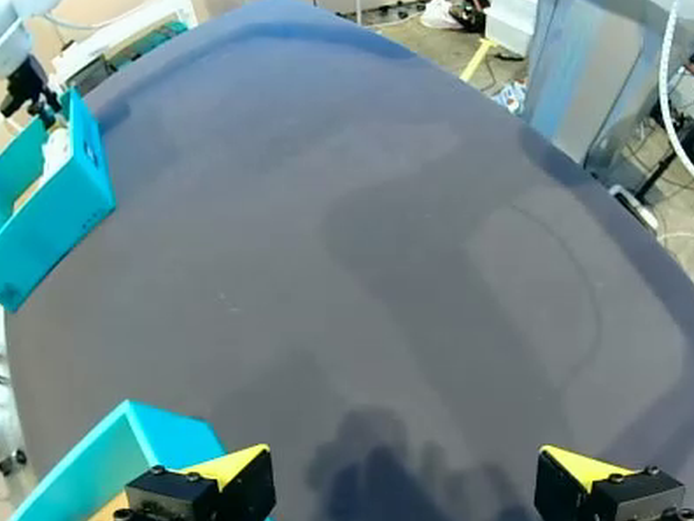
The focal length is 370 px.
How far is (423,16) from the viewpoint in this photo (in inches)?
89.82

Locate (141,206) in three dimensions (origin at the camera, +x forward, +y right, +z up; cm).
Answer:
(54.3, -34.2, 9.9)

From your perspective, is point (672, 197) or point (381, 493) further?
point (672, 197)

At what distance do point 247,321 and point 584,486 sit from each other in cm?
39.8

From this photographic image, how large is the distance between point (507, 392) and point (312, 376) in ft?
0.69

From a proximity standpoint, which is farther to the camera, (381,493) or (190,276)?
(190,276)

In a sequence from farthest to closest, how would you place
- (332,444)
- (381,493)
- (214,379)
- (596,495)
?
1. (214,379)
2. (332,444)
3. (381,493)
4. (596,495)

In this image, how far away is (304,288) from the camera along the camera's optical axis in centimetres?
43.6

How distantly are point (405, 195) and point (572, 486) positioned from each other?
44.6cm

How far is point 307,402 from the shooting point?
1.209 feet

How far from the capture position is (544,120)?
2.655 ft

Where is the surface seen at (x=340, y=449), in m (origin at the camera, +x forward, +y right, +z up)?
(0.340, -0.011, -0.189)

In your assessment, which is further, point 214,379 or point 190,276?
point 190,276

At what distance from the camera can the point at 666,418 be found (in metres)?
0.30

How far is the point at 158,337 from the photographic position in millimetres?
424

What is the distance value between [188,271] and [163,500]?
44.1 cm

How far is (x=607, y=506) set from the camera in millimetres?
52

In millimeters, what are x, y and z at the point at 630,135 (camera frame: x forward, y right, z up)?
(732, 719, 366)

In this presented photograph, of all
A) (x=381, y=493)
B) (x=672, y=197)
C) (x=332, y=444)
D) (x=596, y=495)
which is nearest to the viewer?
(x=596, y=495)

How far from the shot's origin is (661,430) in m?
0.29

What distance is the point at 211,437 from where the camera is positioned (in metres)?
0.35

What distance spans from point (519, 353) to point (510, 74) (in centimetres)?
216.7

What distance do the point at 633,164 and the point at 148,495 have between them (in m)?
2.18
